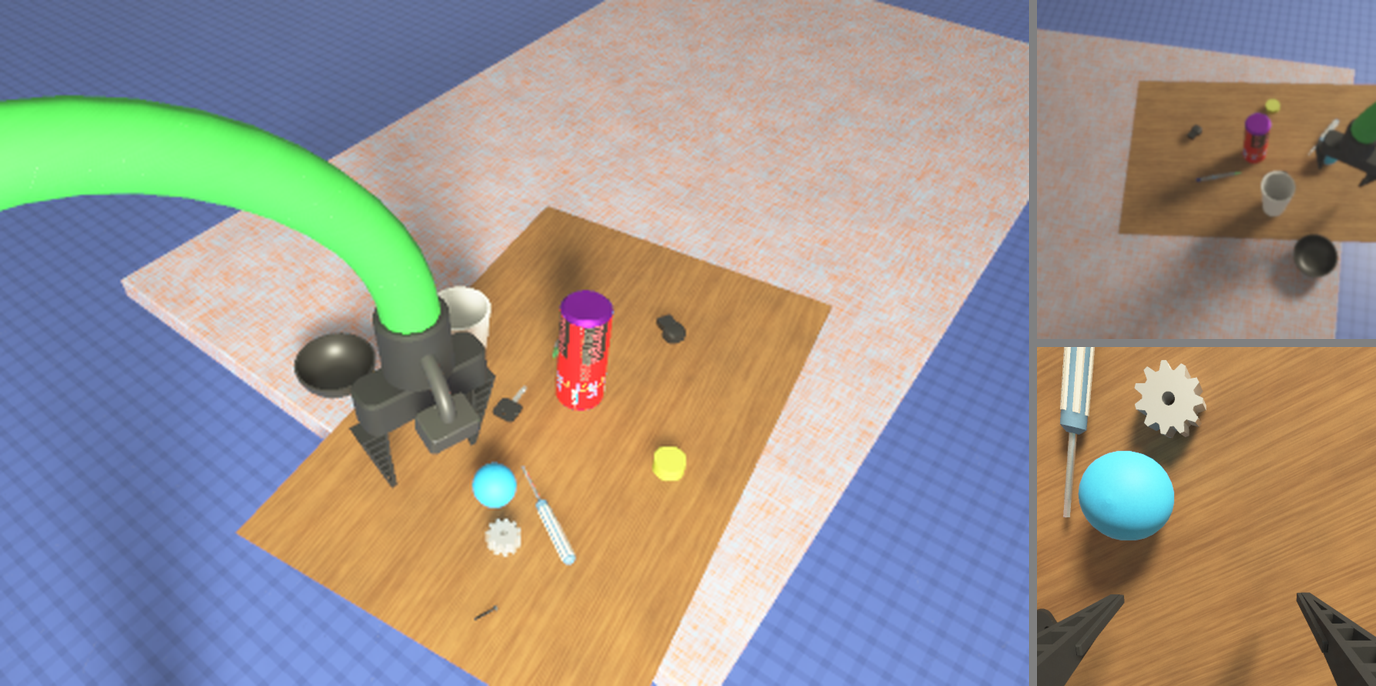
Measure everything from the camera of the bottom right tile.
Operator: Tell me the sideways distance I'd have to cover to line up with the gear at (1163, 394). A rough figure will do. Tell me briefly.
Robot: About 22 mm to the left, I think.
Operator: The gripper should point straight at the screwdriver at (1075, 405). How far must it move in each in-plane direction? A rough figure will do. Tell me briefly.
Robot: About 66 mm to the left and 90 mm up.
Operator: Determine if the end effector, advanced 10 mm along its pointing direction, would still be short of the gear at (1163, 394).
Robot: yes
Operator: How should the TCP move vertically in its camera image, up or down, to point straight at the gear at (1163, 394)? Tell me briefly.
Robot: In the picture, up.
